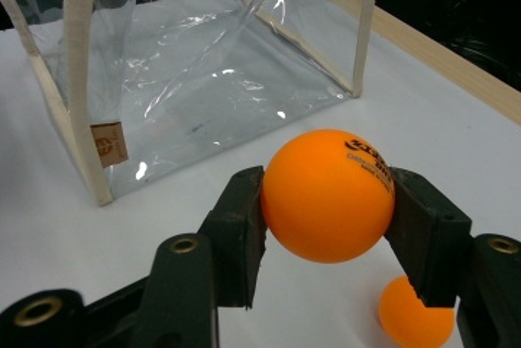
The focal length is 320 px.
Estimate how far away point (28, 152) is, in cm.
23.9
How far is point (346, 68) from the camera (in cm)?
34.7
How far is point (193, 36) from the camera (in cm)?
35.9
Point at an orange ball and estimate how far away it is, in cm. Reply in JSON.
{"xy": [327, 197], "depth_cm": 6.6}
